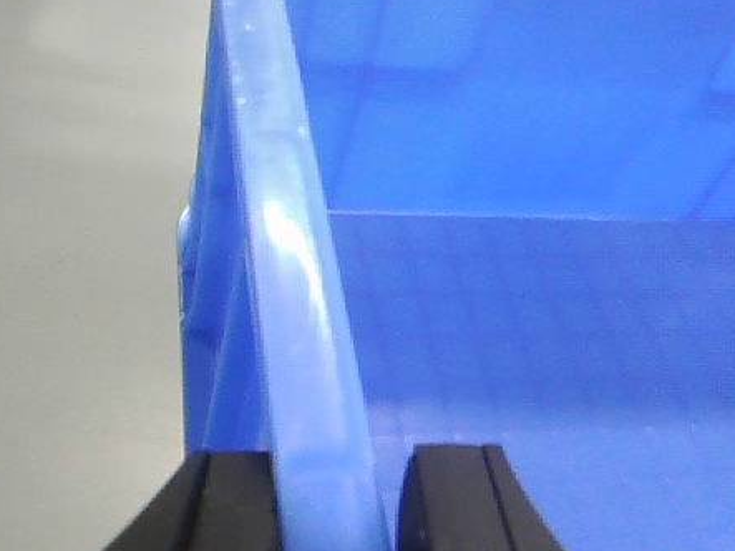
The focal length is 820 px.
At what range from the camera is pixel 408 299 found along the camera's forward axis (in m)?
0.40

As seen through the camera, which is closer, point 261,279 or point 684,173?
point 261,279

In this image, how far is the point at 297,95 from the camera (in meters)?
0.14

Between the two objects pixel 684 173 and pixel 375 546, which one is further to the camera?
pixel 684 173

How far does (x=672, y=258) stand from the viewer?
0.40m

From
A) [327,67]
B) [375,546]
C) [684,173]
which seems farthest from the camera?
[684,173]

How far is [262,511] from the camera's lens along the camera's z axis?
0.10 metres

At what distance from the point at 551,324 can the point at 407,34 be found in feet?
0.46

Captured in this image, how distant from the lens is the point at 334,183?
0.37 metres

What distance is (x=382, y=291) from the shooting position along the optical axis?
1.294 ft

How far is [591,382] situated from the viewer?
0.35 meters

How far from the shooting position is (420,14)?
0.31 metres

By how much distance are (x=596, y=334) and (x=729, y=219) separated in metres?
0.11

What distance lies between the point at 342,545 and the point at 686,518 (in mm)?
260

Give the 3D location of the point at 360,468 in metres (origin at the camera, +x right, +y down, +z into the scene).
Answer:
(-0.001, 0.027, 0.114)

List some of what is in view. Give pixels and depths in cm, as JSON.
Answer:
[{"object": "blue bin", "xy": [566, 400], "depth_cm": 35.4}]

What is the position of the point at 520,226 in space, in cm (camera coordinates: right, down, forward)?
(7.0, -2.3, 38.3)

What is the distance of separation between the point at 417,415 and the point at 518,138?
0.12 metres
